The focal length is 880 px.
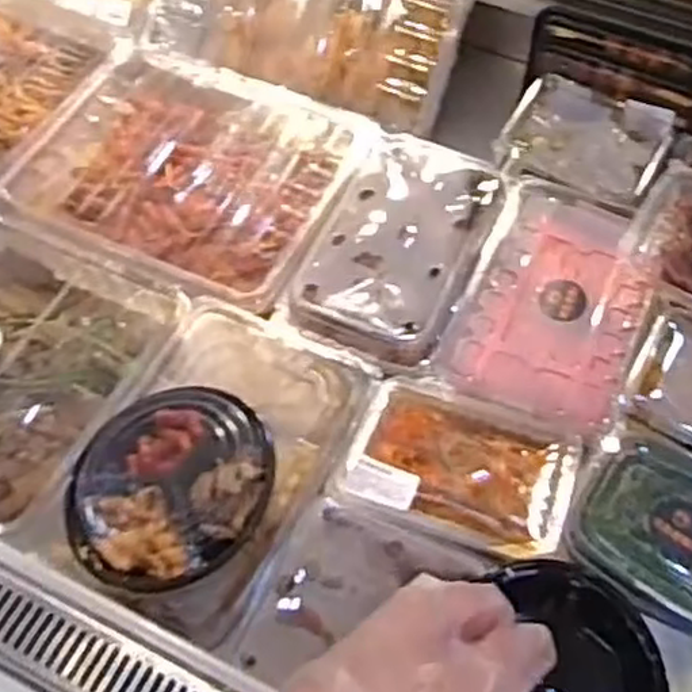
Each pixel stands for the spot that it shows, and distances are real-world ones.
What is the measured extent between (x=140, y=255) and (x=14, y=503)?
10.43 inches

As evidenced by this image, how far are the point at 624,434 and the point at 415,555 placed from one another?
8.83 inches

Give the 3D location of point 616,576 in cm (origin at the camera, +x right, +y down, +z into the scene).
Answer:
(22.8, 18.8, 74.8)

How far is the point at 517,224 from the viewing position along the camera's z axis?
93.6cm

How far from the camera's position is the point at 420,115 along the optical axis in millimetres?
1001

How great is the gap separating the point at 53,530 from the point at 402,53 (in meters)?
0.62

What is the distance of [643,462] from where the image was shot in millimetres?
795

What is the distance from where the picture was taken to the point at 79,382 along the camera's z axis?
90.7 cm

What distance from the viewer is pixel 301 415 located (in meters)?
0.87

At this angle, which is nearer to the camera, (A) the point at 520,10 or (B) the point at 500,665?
(B) the point at 500,665

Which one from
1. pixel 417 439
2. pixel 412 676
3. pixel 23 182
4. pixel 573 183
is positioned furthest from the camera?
pixel 23 182

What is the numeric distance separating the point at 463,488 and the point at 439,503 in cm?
2.8

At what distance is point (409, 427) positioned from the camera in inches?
33.44

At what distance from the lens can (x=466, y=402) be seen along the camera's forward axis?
849 mm

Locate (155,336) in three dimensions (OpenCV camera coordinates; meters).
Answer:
(-0.185, -0.015, 0.927)

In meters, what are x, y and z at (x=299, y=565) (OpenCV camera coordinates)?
(-0.032, 0.172, 0.768)

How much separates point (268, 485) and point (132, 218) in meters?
0.39

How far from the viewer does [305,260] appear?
0.93 meters

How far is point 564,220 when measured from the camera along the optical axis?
3.020 ft

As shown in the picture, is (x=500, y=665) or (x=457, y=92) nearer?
(x=500, y=665)

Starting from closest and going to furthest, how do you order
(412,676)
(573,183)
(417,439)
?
(412,676)
(417,439)
(573,183)

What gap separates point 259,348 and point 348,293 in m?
0.10

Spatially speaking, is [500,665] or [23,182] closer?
[500,665]
